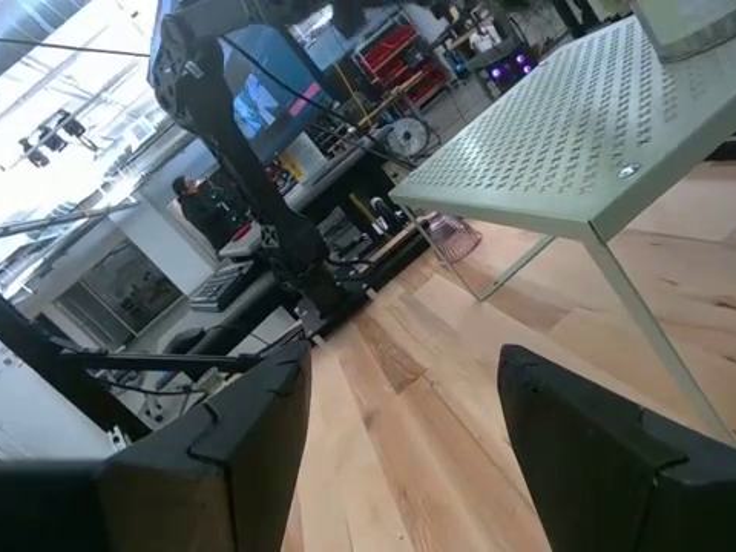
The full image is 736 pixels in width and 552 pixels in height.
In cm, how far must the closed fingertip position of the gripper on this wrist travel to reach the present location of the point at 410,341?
46.7

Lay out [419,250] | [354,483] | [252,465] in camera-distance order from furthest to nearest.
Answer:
1. [419,250]
2. [354,483]
3. [252,465]

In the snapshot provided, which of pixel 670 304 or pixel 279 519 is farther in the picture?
pixel 670 304

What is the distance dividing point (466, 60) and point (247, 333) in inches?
194.30

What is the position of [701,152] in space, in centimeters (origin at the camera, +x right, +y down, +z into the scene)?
(12.9, -4.8, 19.3)

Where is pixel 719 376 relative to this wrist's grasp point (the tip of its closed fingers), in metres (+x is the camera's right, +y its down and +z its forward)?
(0.190, 0.038, 0.172)

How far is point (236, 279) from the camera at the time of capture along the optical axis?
46.40 inches

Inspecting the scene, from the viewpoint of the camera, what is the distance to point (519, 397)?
9.4 cm

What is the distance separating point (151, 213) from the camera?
4379 millimetres

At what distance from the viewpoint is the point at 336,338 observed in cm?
73.9

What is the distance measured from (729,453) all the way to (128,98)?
4.70 m

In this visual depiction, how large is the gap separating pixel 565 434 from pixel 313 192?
3.627 feet

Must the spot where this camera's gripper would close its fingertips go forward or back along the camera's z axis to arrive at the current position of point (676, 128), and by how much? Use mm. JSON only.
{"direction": "forward", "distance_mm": 95}

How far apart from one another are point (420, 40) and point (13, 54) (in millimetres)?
3578

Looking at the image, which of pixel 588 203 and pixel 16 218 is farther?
pixel 16 218

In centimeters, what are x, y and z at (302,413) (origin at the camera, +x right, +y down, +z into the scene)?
(-1.3, 2.7, 9.6)

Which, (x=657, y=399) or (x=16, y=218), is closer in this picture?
(x=657, y=399)

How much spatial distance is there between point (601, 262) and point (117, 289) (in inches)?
184.71

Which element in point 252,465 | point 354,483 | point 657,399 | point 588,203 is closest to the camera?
point 252,465

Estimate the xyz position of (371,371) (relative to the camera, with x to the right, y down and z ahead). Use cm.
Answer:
(0.4, 11.1, 57.6)

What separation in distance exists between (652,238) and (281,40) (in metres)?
0.79

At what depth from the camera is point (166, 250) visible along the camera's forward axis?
4456mm

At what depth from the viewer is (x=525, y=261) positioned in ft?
1.76

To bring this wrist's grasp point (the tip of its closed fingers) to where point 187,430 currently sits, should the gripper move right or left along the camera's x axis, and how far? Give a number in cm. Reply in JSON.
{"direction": "left", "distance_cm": 3.3}

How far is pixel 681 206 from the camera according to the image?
42.9cm

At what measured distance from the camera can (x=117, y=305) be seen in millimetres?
4304

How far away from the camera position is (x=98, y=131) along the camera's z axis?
157.29 inches
